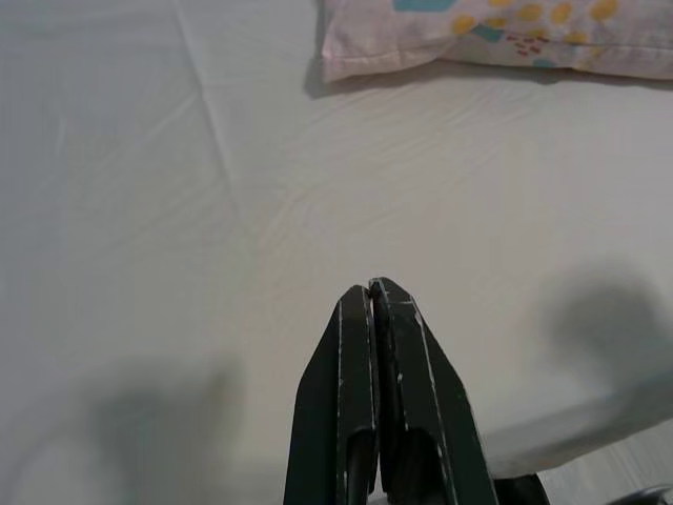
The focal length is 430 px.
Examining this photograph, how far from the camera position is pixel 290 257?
0.338m

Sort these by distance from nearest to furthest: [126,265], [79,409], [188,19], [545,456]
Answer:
[545,456]
[79,409]
[126,265]
[188,19]

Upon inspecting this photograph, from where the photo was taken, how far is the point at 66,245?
0.380 meters

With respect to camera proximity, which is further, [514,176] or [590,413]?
[514,176]

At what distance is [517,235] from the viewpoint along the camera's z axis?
0.322m

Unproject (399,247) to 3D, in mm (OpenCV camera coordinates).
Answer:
(46, -5, 329)

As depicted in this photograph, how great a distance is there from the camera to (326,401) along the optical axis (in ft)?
0.232

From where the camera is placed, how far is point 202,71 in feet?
1.459

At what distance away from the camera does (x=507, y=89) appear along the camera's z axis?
0.364 metres

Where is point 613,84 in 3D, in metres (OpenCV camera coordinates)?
(0.230, -0.142, 0.355)

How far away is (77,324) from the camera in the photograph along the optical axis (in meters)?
0.345

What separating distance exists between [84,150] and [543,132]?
42.7 centimetres

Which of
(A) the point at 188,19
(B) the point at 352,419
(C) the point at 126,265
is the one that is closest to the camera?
(B) the point at 352,419

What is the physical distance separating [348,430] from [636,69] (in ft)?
1.310

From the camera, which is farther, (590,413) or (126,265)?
(126,265)

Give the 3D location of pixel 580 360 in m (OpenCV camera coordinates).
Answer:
(0.165, 0.072, 0.290)

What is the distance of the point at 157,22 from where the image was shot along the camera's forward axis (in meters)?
0.491

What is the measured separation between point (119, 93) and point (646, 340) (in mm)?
525

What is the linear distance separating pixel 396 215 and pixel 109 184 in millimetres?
270

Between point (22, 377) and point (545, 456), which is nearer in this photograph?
point (545, 456)

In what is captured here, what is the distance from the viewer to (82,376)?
325 mm

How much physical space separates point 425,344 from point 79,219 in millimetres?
404

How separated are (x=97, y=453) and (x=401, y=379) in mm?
317
